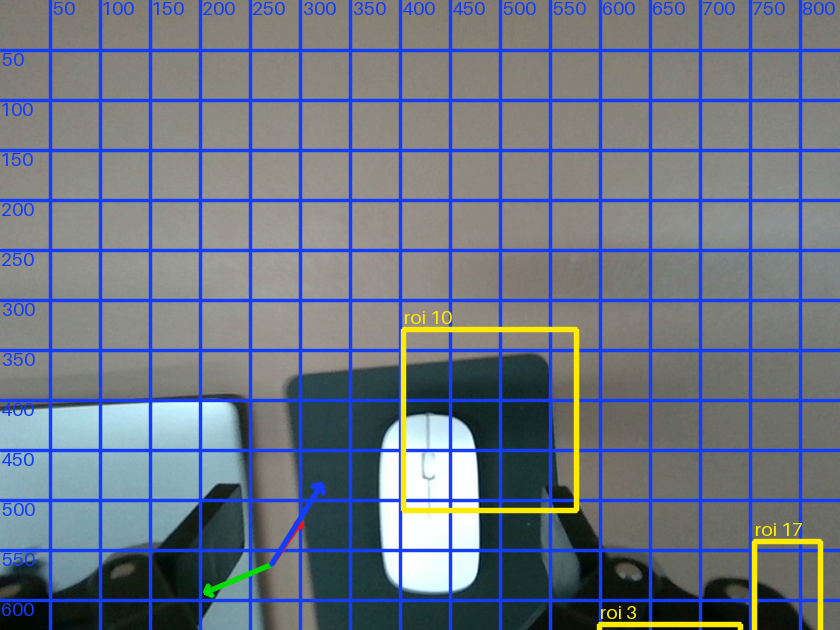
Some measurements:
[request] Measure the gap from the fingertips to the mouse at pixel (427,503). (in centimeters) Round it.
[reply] The distance from the fingertips to the mouse at pixel (427,503) is 15 cm.
